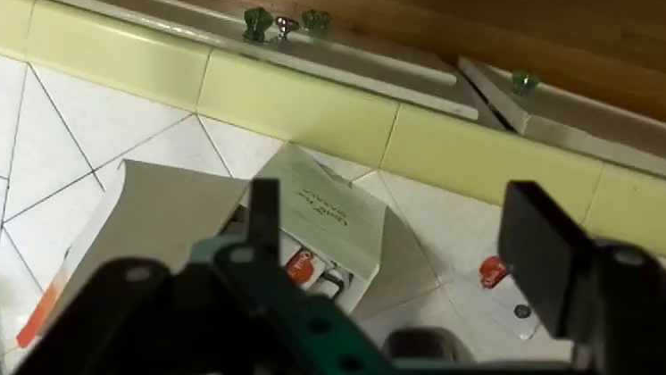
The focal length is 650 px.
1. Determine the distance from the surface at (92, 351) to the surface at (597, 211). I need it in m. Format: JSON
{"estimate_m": 0.473}
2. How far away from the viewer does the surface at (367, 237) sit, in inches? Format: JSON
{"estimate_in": 17.2}
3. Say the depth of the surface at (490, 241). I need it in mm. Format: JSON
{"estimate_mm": 525}
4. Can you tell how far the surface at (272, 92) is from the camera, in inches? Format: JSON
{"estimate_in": 20.1}
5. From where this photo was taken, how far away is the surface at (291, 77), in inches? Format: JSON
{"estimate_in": 19.9}
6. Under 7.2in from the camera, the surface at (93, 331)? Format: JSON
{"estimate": true}
